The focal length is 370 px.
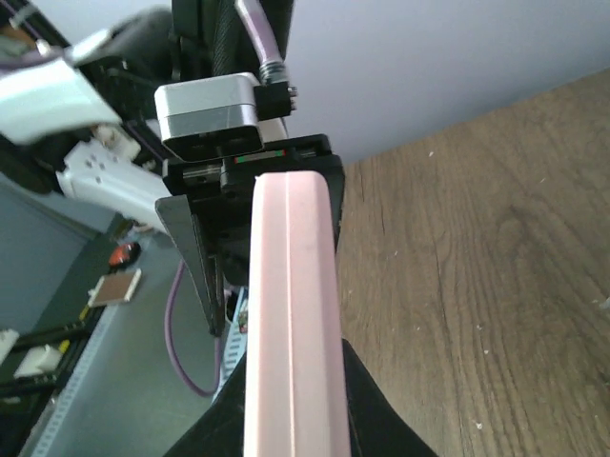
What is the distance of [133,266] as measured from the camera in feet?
2.778

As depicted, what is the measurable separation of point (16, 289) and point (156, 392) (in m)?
3.027

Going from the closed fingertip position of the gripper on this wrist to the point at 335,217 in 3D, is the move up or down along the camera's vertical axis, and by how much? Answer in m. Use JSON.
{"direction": "up", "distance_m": 0.040}

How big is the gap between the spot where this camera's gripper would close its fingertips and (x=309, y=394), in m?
0.049

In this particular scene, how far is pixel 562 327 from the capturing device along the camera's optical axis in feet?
1.120

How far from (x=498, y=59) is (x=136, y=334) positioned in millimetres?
778

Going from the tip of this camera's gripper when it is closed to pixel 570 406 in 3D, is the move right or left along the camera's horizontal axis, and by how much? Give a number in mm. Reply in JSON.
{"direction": "right", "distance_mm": 219}

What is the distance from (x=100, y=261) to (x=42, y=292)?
0.541 meters

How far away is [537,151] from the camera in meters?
0.482

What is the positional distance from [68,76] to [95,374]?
57.1 centimetres

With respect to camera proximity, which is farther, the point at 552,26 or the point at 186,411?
the point at 552,26

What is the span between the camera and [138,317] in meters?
0.711

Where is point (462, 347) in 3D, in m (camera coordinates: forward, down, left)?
(0.376, 0.121, -0.163)

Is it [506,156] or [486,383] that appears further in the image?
[506,156]

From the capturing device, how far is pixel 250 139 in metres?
0.175

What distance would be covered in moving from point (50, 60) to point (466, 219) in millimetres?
470

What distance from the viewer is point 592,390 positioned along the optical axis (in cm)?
30.3

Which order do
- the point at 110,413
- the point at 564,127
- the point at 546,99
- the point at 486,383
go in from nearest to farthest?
the point at 486,383, the point at 564,127, the point at 546,99, the point at 110,413

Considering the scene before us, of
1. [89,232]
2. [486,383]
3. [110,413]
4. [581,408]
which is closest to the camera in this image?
[581,408]

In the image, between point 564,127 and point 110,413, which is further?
point 110,413

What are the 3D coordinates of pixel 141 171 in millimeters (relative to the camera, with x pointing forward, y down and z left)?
(442, -68, 193)

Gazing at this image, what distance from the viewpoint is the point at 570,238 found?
15.34 inches

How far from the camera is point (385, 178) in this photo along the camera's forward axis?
23.78 inches

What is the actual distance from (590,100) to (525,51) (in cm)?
13.6

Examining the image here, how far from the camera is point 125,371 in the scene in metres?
0.630

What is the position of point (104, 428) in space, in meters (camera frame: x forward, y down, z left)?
(0.566, 0.309, 0.306)

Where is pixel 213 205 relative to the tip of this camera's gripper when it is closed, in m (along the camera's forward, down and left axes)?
(0.128, -0.048, 0.055)
